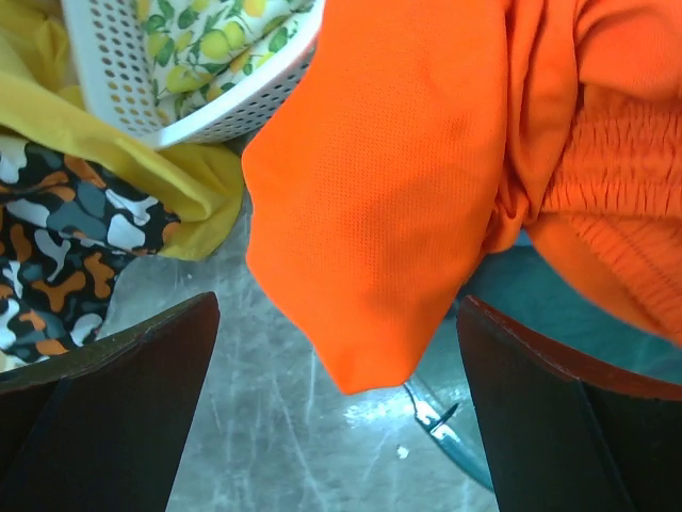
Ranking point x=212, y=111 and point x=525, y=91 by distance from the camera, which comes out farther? point x=212, y=111
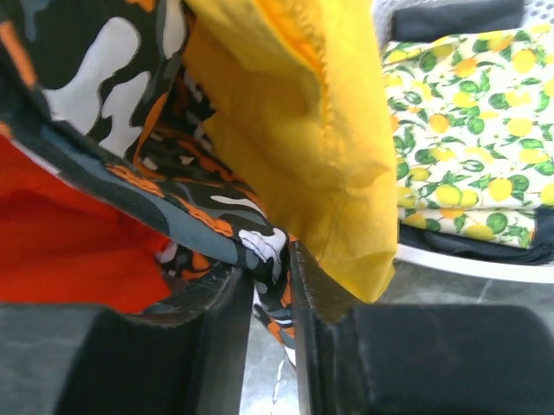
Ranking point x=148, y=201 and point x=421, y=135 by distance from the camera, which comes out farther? point x=421, y=135
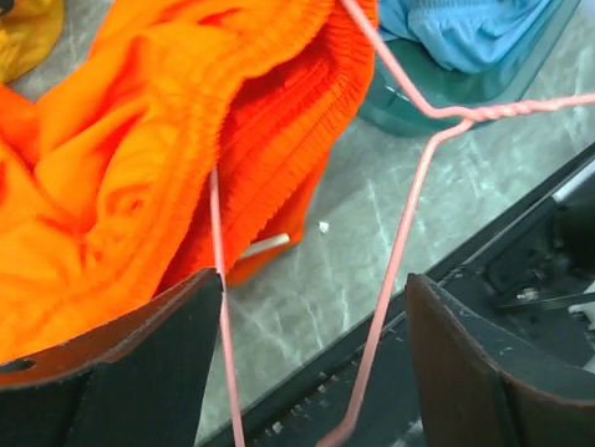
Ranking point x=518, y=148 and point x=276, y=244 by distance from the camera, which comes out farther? point x=518, y=148
